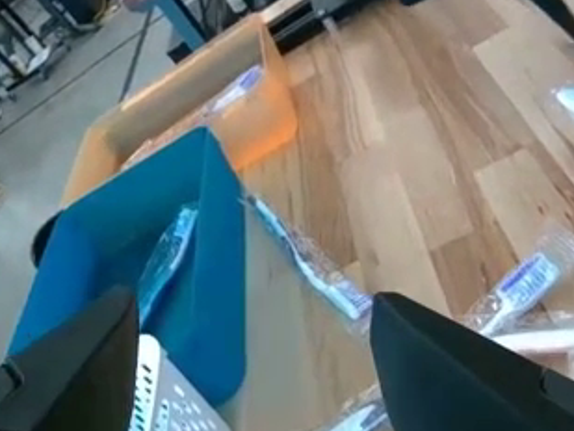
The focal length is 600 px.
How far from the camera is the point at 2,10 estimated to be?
5289mm

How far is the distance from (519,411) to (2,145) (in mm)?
5459

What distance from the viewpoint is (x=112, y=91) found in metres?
4.228

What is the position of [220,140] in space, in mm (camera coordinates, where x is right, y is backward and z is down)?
(-66, -573, -72)

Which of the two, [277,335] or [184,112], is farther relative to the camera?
[184,112]

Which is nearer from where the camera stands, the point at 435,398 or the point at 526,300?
the point at 435,398

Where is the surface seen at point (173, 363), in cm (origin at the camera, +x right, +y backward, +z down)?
(-6.8, -35.0, 8.7)

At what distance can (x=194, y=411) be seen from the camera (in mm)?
329

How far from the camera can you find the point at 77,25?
5.662m

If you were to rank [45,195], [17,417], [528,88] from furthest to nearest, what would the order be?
[45,195]
[528,88]
[17,417]

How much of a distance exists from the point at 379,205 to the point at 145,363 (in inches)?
8.23

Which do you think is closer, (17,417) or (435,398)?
(17,417)

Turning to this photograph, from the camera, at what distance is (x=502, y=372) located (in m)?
0.076

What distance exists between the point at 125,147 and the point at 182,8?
1107mm

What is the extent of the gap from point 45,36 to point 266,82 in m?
5.771

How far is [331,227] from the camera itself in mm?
452

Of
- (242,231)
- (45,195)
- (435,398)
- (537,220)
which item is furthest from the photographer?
(45,195)

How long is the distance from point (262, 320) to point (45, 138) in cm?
444.7

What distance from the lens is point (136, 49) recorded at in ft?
15.266

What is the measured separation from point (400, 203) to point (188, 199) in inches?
8.69

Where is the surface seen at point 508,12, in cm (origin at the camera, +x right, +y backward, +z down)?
(18.1, -52.2, -16.8)

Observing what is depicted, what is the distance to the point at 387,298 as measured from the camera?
105mm

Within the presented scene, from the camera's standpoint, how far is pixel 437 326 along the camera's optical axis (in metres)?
0.091
